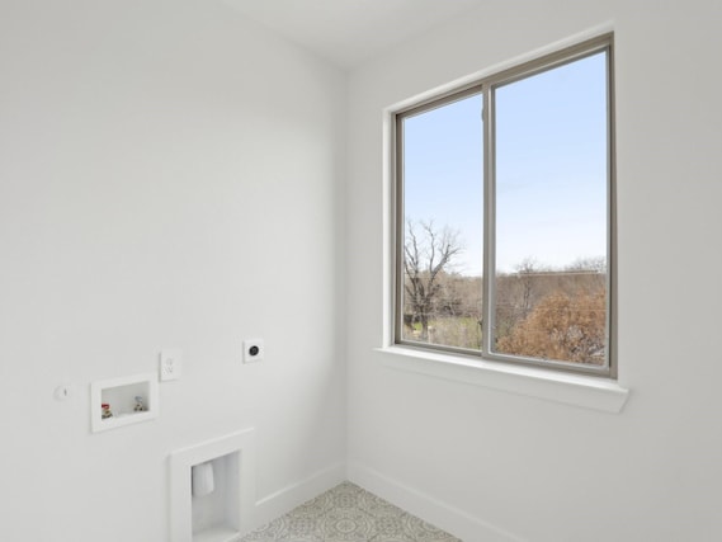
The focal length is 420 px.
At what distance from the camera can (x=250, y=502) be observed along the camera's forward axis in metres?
1.98

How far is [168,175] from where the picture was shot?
171 cm

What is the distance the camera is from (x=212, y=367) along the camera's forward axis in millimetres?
1858

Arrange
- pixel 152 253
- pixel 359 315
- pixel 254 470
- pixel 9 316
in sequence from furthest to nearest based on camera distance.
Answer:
pixel 359 315, pixel 254 470, pixel 152 253, pixel 9 316

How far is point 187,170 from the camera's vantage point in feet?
5.79

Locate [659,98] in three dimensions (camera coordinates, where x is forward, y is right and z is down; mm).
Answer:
(1467, 1019, -592)

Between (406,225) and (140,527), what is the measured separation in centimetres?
187

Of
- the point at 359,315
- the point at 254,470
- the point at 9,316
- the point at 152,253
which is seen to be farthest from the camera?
the point at 359,315

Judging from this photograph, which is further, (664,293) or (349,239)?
(349,239)

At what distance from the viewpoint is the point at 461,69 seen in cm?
199

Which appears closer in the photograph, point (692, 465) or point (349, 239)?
point (692, 465)

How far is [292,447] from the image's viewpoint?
221cm

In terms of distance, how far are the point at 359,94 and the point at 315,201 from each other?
71 cm

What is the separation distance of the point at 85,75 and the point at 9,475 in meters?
1.41

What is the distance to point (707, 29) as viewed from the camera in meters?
1.38

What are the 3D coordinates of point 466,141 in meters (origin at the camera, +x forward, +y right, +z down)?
(2.14, 0.53, -0.66)

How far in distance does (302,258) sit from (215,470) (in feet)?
3.73

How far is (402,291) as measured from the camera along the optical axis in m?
2.39

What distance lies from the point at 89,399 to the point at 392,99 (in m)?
1.99

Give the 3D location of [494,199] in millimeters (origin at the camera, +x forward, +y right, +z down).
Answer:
(2009, 632, -339)

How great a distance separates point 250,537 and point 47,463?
98cm

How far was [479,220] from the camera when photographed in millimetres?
2087

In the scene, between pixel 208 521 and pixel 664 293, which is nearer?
pixel 664 293
